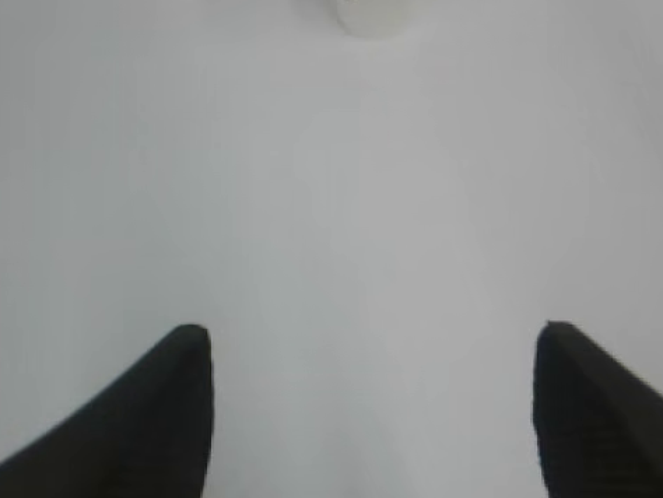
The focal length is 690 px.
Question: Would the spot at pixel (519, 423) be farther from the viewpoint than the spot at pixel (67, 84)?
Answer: no

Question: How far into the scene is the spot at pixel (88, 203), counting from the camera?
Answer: 45.1cm

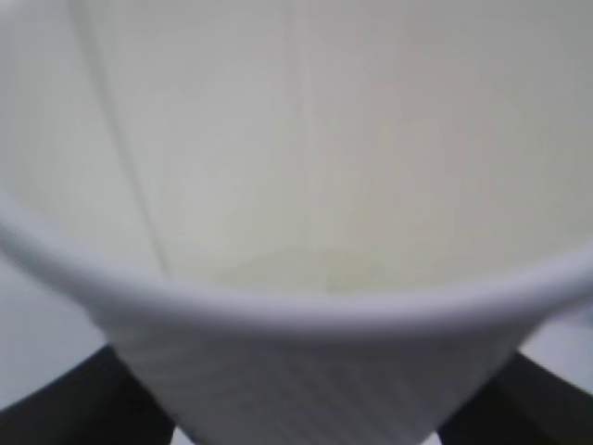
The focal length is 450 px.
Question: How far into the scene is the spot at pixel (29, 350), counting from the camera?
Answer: 35.5cm

